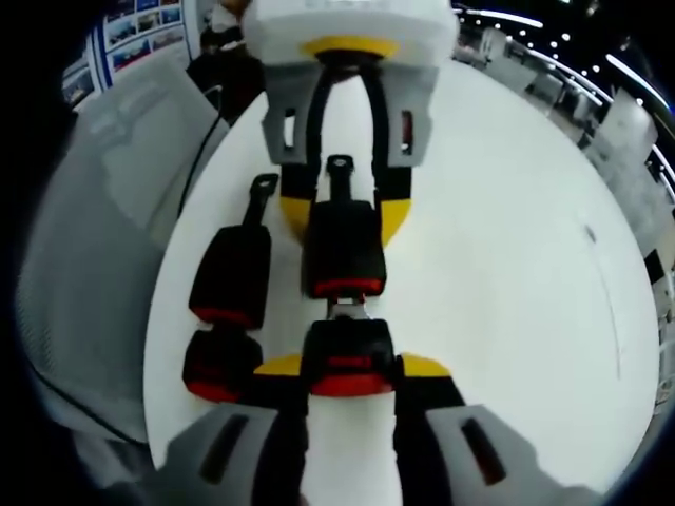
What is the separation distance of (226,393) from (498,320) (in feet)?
0.654

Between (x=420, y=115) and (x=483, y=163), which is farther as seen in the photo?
(x=483, y=163)

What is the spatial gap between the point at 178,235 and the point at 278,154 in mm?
155

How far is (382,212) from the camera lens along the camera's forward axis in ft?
0.460

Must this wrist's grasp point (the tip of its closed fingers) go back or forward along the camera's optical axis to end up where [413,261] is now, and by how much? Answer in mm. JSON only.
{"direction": "forward", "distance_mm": 45}

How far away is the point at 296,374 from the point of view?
0.277 ft

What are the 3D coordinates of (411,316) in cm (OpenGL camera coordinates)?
(4.7, -4.1, -14.9)

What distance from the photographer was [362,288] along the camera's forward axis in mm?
137

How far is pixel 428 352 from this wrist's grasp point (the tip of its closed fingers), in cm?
5.4

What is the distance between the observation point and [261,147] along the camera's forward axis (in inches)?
9.89

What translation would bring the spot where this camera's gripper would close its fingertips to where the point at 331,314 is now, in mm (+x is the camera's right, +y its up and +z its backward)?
(-12, 27, -10)

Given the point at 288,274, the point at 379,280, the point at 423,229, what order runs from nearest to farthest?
the point at 379,280
the point at 288,274
the point at 423,229

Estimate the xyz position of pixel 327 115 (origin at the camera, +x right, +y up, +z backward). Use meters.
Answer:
(-0.028, 0.222, -0.295)

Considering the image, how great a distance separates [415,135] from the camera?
0.107 m

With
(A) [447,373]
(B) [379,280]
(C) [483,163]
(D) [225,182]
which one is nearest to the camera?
(A) [447,373]

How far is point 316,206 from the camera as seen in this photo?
0.554ft

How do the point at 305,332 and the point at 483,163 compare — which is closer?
the point at 305,332

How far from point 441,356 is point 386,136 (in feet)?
0.477

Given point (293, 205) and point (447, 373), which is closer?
point (447, 373)

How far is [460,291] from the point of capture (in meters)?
0.158

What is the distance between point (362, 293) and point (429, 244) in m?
0.079

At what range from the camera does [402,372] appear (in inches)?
3.51

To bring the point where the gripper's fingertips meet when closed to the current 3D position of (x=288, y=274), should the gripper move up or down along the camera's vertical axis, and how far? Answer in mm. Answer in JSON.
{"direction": "up", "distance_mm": 50}

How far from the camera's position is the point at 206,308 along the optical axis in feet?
0.389

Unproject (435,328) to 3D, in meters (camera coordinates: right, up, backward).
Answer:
(0.064, -0.050, -0.145)

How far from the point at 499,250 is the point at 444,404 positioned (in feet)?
0.573

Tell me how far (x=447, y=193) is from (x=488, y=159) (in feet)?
0.442
